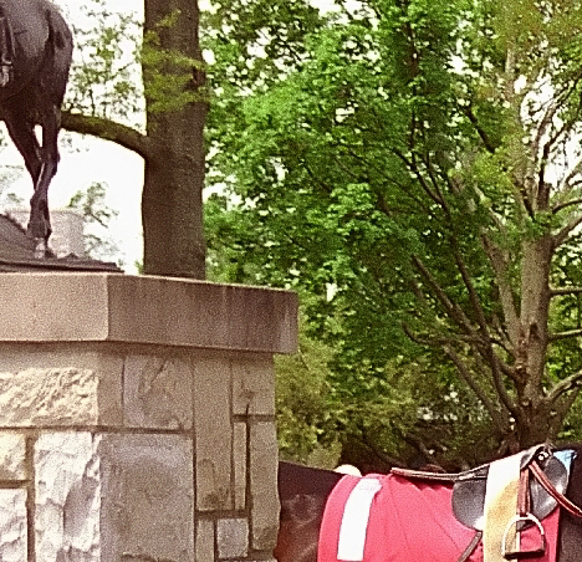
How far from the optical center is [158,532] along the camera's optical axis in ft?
14.8

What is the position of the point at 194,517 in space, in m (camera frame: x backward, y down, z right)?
(-4.65, 0.54, -0.22)

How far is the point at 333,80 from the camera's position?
3060cm

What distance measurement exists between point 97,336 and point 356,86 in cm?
2667

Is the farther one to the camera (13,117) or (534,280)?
(534,280)

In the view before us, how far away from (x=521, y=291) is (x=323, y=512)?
90.4 feet

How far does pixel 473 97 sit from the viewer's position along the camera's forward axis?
105 feet

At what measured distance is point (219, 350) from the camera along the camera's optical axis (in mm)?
4759

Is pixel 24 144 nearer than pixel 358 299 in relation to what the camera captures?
Yes

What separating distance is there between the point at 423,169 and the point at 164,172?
50.4 feet

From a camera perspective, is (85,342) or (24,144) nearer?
(85,342)

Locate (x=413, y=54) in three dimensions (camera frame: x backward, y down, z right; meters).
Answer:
(-31.08, -3.40, 1.84)

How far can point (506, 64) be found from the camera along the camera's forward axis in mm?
32190

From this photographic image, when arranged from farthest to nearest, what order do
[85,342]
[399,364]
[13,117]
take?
[399,364], [13,117], [85,342]

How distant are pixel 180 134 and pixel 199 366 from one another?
12880mm

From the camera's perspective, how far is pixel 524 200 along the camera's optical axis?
33313 mm

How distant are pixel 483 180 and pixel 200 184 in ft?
48.4

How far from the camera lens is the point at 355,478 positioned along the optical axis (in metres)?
7.79

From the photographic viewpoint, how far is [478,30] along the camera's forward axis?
3122 centimetres

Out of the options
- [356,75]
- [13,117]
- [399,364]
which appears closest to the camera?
[13,117]

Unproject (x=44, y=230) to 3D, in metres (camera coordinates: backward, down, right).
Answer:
(-5.29, -0.13, -0.63)

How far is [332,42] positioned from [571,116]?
15.3ft

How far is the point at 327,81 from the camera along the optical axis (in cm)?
3066
